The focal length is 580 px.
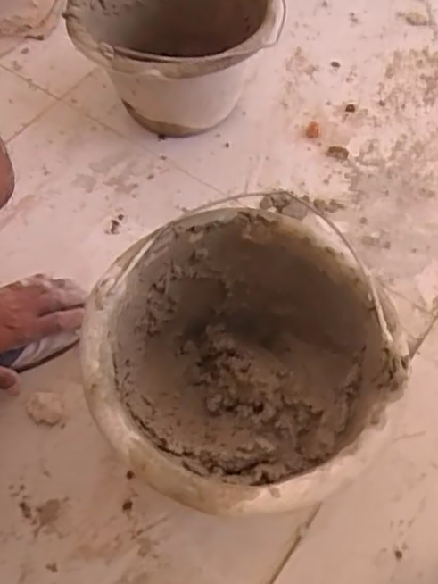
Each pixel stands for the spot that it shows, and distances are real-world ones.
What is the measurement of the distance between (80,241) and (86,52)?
230 millimetres

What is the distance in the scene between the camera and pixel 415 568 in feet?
1.794

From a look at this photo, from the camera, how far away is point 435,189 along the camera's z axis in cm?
73.5

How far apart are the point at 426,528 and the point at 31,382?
0.427m

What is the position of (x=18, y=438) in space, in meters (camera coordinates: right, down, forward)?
(-0.207, 0.149, 0.616)

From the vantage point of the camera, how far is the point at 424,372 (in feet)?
2.085

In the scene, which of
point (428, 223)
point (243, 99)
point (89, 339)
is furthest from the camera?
point (243, 99)

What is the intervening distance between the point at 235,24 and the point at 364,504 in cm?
62.8

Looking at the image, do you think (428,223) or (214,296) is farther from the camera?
(428,223)

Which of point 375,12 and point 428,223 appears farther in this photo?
point 375,12

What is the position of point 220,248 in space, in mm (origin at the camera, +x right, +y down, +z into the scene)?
(2, -42, 555)

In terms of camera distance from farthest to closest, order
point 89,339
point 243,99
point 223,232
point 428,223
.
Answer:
point 243,99 > point 428,223 > point 223,232 > point 89,339

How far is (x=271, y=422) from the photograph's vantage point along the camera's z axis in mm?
513

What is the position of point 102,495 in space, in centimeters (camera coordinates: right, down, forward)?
(-11.4, 19.6, 58.9)

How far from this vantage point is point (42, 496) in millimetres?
591

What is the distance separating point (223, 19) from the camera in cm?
80.6

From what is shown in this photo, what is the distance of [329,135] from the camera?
2.596 feet

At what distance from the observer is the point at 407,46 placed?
0.856m

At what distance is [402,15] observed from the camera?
2.886ft

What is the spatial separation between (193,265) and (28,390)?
0.242 metres

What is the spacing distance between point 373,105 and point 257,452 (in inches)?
22.14

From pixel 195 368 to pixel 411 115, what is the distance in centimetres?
48.5

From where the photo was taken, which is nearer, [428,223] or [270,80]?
[428,223]
